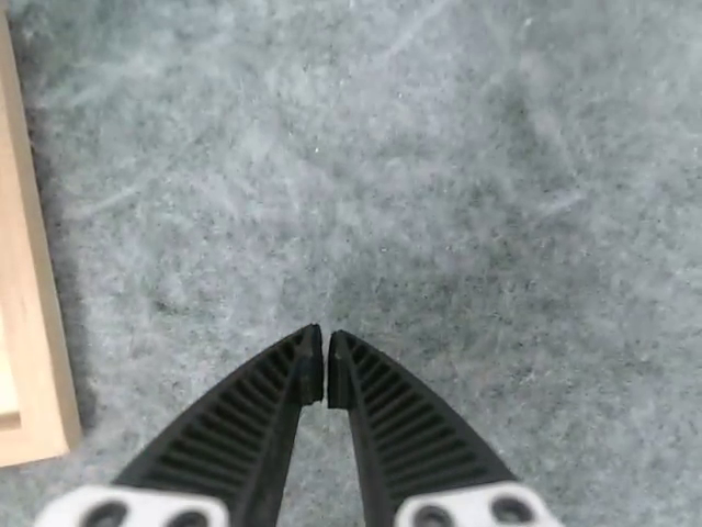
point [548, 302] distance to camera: 15 cm
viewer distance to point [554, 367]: 15 cm
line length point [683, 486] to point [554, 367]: 6 cm
